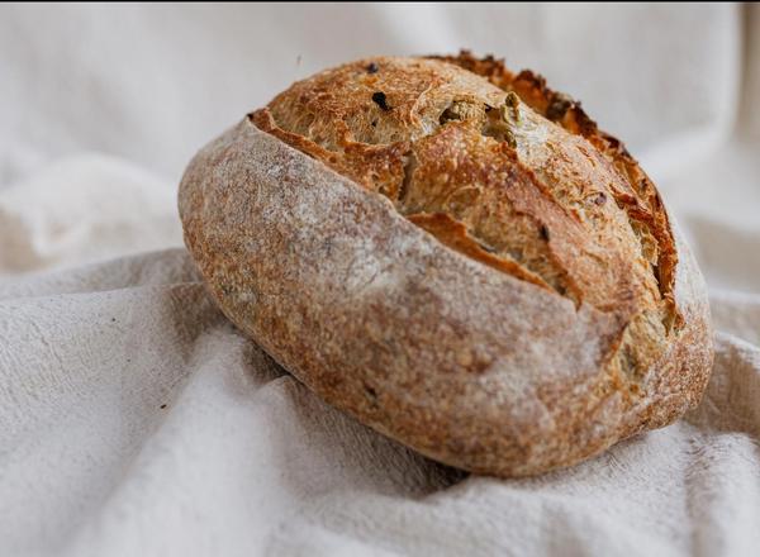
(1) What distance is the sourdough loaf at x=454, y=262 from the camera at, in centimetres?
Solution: 54.5 cm
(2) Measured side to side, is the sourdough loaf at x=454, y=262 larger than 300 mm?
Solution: nope
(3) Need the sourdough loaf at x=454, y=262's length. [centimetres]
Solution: 21.0 cm
